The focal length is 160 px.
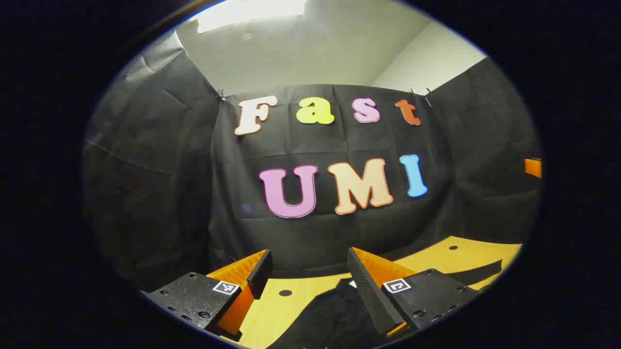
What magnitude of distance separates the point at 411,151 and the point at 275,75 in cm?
235.8

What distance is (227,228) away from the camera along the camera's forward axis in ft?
2.200

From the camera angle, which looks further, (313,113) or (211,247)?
(313,113)

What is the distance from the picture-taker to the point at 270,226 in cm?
69.1

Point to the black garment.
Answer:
(330, 315)

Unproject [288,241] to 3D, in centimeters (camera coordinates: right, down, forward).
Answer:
(-10.4, 35.8, 67.8)

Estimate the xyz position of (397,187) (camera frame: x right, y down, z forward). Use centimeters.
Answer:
(47.3, 7.3, 73.8)

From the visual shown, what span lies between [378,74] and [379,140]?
215.3cm

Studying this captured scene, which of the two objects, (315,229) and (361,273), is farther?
(315,229)

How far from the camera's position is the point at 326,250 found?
0.673m

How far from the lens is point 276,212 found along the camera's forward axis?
0.707 meters

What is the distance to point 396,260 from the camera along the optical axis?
2.109 feet

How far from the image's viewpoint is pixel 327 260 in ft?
2.173

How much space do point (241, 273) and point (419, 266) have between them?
747 mm

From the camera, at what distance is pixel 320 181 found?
743mm

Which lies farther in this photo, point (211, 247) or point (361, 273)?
point (211, 247)

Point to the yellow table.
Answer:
[461, 252]

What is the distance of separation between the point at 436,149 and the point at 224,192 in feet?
4.377

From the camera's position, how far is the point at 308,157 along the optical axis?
2.540 ft
